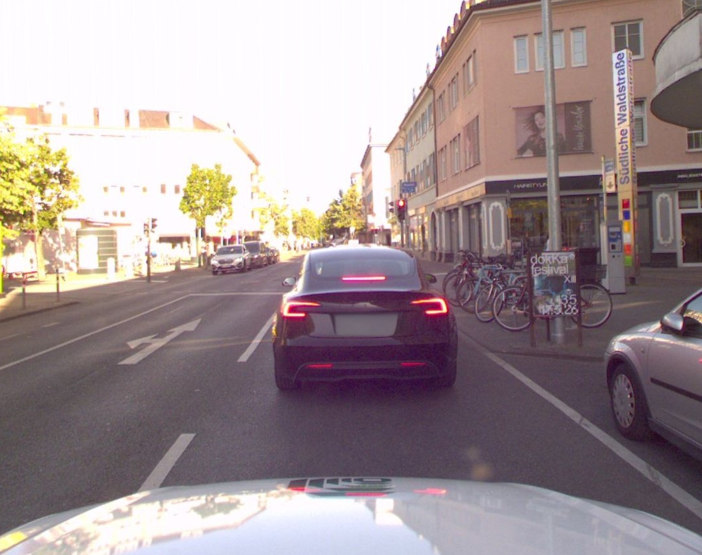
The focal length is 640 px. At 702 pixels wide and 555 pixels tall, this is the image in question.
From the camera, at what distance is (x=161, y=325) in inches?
481

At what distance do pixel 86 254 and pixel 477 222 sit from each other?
72.7 feet

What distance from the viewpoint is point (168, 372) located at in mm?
7444

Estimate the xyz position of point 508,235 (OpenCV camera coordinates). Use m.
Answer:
(6.68, -1.83, 27.39)

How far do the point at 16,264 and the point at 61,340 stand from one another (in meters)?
31.5

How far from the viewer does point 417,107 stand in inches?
1782

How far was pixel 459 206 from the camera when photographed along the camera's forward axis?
33.2 meters

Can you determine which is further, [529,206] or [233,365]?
[529,206]

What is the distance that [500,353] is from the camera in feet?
27.3

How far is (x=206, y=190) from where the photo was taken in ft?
143

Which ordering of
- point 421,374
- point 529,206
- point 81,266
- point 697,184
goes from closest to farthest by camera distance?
point 421,374, point 697,184, point 529,206, point 81,266

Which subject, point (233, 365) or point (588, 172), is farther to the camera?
point (588, 172)

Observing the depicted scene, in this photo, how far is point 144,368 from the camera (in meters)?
7.89

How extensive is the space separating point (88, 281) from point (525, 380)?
87.3ft

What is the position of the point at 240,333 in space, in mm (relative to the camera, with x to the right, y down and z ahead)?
(-1866, 904, 10611)

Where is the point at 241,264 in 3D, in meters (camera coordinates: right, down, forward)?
(-6.03, -0.75, 34.34)

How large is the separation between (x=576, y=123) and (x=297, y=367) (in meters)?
23.4

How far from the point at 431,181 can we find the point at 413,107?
300 inches

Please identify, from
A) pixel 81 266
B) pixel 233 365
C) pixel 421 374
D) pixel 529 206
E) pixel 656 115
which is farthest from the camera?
pixel 81 266

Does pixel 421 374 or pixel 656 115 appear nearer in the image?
pixel 421 374

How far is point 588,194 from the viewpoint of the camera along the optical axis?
86.2 feet

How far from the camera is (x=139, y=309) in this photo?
51.0 feet

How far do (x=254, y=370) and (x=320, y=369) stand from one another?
195 centimetres
